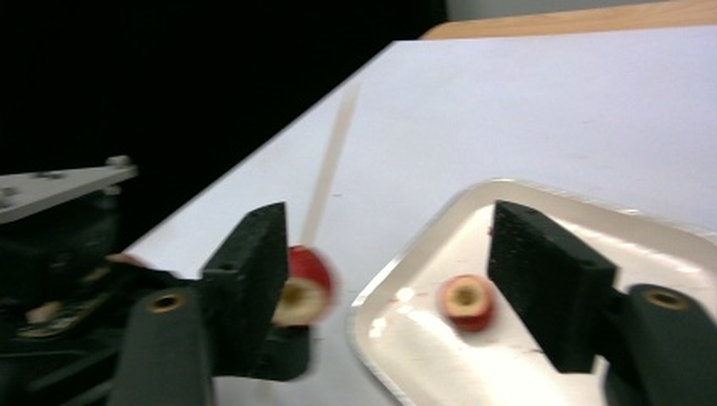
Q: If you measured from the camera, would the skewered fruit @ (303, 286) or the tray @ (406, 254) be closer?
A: skewered fruit
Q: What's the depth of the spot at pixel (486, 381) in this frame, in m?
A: 0.178
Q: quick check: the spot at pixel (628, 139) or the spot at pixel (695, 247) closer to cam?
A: spot at pixel (695, 247)
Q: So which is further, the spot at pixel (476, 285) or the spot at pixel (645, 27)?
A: spot at pixel (645, 27)
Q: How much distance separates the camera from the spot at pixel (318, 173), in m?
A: 0.401
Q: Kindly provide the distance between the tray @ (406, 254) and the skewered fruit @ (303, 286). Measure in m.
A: 0.096
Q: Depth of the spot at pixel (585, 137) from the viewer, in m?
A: 0.267
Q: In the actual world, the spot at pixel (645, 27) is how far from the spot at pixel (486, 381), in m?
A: 0.378
